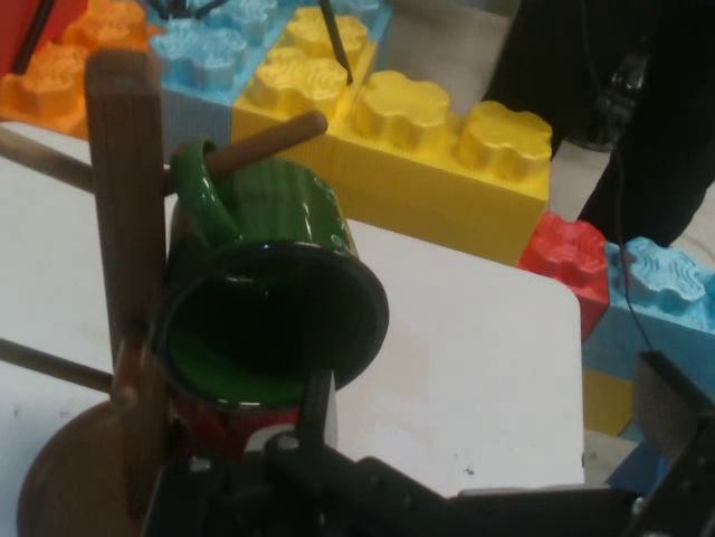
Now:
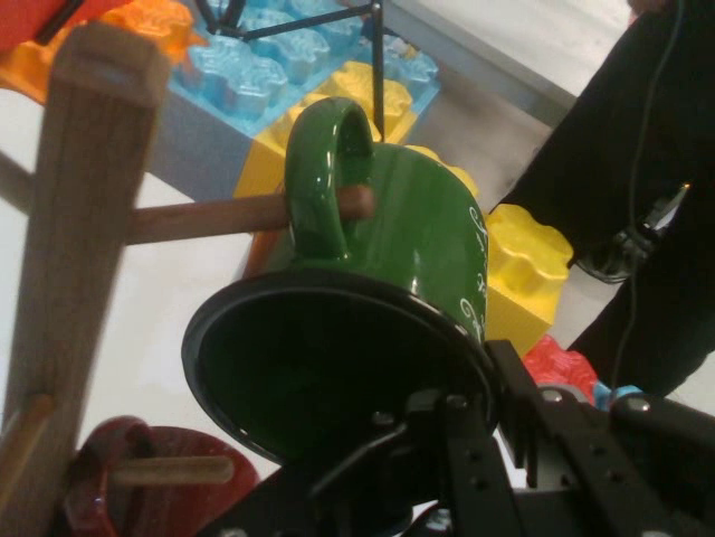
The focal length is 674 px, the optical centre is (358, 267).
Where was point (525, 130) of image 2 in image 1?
[487, 27]
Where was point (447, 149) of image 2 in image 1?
[415, 66]
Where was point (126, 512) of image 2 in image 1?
[220, 411]
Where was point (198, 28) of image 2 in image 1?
[151, 19]
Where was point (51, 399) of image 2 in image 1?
[144, 328]
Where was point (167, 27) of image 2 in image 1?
[124, 27]
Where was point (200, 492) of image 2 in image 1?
hidden
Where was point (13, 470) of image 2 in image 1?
[137, 369]
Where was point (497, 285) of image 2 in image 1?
[489, 179]
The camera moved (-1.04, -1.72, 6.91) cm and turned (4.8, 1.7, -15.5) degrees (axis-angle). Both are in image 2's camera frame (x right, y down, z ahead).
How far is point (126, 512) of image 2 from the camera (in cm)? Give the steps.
Match in image 1: (220, 411)
Lens distortion: small
With the camera's turn undone = (220, 411) rotated by (-4.8, -1.7, 15.5) degrees = (154, 425)
Disparity in y = 425 - 512 = -87 px
Pixels from centre = 425 - 267 = 158 px
Depth = (focal length · move down - pixels from centre · move ahead) / disparity = (674 · (-1.72) - 158 · 6.91) / (-87) = (-1159.28 - 1091.78) / (-87) = -2251.06 / (-87) = 25.9 cm
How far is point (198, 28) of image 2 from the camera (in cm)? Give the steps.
Match in image 1: (151, 19)
Lens distortion: small
With the camera's turn undone = (151, 19) rotated by (-4.8, -1.7, 15.5) degrees = (201, 32)
Disparity in y = 32 - 28 = 4 px, too small to triangulate
Depth by eye ≈ 92.7 cm
